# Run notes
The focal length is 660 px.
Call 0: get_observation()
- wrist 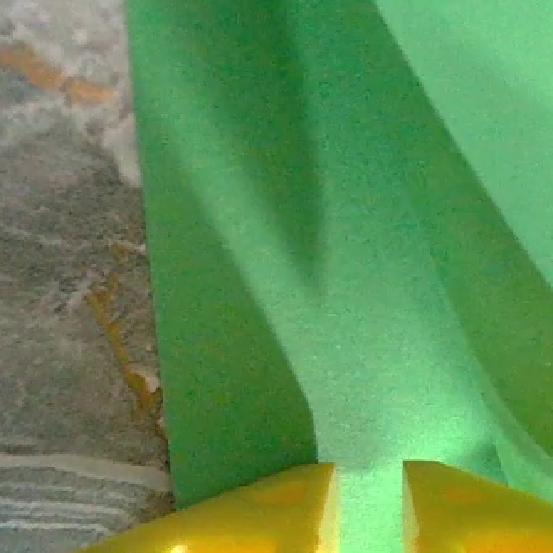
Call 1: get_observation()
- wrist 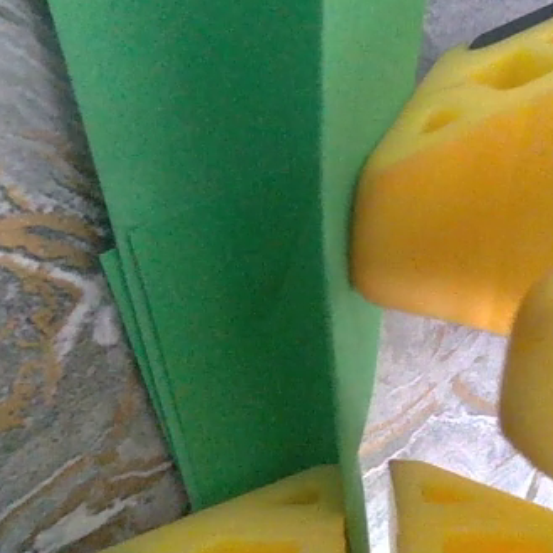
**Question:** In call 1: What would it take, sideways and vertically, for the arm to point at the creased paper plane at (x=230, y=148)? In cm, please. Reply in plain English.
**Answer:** Correction is 1.5 cm left and 5.0 cm up.

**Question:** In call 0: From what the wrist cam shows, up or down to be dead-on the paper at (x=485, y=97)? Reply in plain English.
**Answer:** The gripper should go up.

